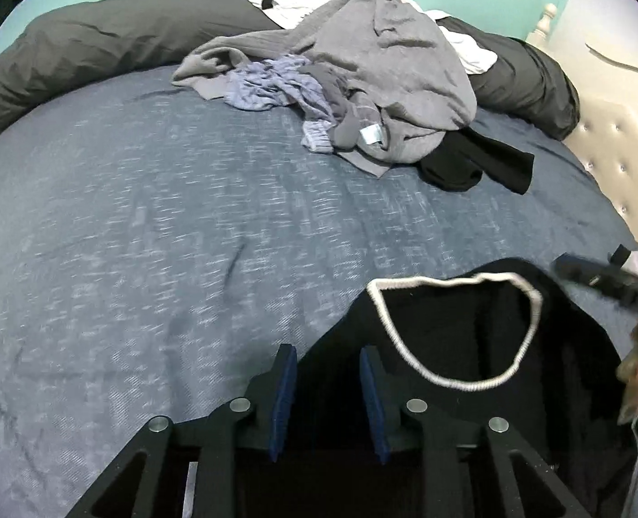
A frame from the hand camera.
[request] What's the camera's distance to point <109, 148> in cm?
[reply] 23.7
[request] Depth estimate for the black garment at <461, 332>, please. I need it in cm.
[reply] 17.8
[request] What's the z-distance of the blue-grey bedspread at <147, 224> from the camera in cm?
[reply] 19.2
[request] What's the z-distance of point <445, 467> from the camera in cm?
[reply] 4.8
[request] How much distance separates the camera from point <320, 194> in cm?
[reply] 25.1
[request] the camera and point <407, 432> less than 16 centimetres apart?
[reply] Yes.
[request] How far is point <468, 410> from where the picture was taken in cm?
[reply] 14.7
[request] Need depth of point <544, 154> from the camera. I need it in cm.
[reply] 54.0
